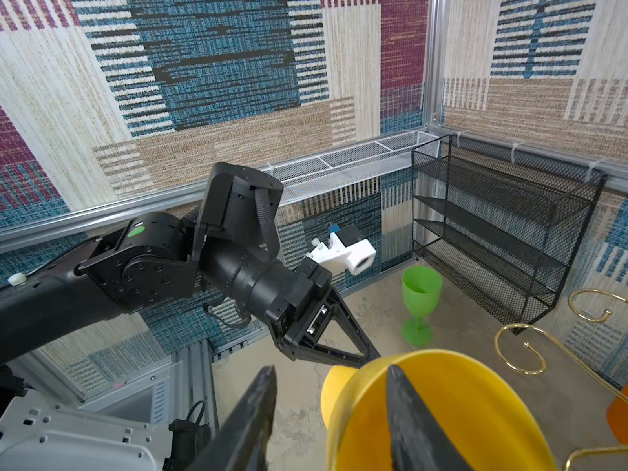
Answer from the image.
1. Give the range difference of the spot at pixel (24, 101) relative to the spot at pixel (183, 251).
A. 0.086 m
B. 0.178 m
B
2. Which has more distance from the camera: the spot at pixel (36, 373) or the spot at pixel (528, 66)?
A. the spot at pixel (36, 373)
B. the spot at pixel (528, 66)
A
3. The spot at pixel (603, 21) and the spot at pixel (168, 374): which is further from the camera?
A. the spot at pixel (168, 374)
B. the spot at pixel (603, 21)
A
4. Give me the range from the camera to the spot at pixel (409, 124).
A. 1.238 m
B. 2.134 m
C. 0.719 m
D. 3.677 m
C
